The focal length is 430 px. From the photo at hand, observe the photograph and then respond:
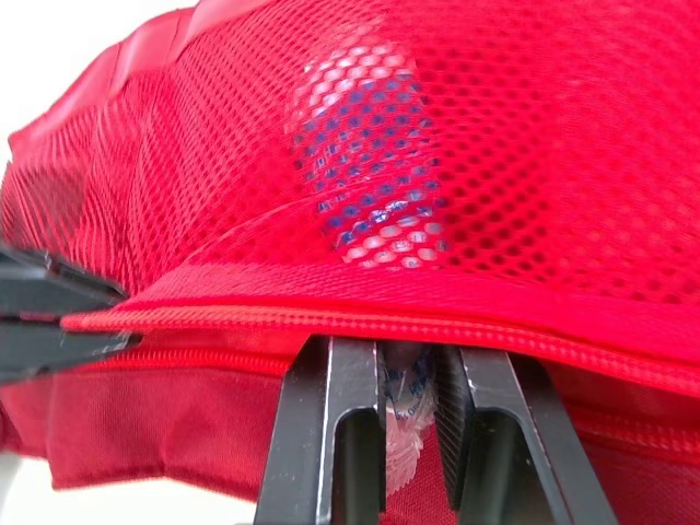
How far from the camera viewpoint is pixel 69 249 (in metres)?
0.151

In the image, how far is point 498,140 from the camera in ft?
0.317

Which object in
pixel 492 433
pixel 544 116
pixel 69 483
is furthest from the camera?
pixel 69 483

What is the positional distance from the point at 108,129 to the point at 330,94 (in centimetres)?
10.6

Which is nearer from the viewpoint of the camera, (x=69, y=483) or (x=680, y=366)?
(x=680, y=366)

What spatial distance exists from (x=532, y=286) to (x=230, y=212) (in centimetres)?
7.7

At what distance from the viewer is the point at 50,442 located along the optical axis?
150mm

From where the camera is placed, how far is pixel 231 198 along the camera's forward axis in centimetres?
11.7

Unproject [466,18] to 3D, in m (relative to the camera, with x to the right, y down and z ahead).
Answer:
(0.029, -0.063, 0.107)

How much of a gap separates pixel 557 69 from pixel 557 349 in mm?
67

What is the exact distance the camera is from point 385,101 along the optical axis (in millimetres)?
108

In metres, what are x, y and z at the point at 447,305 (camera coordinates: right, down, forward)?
(0.015, 0.007, 0.068)

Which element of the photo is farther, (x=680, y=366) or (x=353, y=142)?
(x=353, y=142)

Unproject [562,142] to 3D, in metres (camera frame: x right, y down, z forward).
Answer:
(0.046, -0.027, 0.093)

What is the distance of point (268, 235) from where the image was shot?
10.4 centimetres

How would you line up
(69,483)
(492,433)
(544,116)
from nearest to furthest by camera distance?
(492,433), (544,116), (69,483)

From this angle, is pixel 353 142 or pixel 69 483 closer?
pixel 353 142

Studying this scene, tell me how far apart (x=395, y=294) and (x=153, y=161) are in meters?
0.112

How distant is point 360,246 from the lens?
0.313 ft

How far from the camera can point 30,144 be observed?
0.621 feet

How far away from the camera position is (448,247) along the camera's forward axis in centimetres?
9.2

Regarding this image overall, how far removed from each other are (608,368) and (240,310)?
60 millimetres
